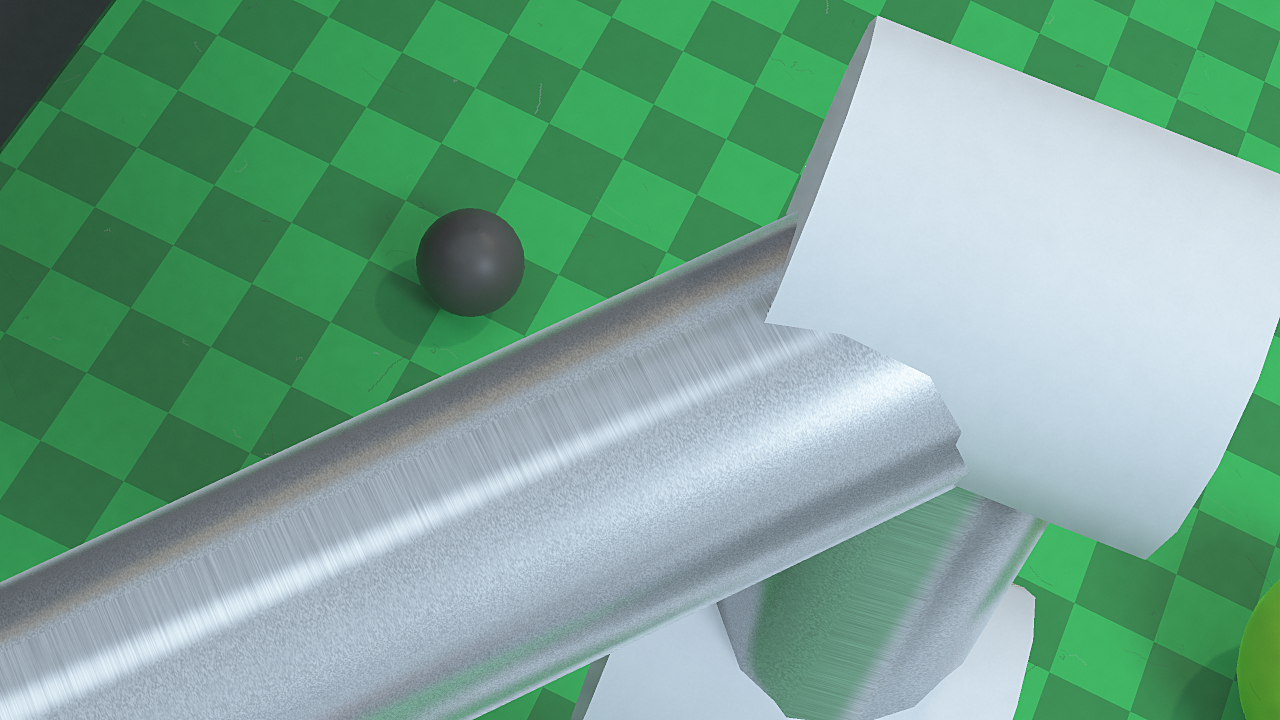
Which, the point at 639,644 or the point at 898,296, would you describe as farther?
the point at 639,644

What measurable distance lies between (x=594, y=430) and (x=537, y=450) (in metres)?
0.011

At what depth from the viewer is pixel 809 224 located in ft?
1.615

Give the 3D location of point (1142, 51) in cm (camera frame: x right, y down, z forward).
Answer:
(18.7, -11.5, 101.5)

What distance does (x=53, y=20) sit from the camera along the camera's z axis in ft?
3.304

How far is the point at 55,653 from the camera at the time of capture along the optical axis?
19.16 inches

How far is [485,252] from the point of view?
0.854m

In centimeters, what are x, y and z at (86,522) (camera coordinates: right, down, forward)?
(-16.4, 4.8, 80.9)

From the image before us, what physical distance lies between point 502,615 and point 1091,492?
112 mm

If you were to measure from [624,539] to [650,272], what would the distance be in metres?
0.417

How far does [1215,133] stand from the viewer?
3.283 feet

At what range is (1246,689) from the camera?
0.832 metres

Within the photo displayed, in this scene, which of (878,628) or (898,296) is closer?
(898,296)

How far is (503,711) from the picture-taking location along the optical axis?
80.6 centimetres

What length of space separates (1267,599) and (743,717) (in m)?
0.301

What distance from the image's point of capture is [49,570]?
1.655 ft

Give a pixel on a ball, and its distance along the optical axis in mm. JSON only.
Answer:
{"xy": [470, 262], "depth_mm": 853}

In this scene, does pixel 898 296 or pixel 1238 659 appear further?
pixel 1238 659
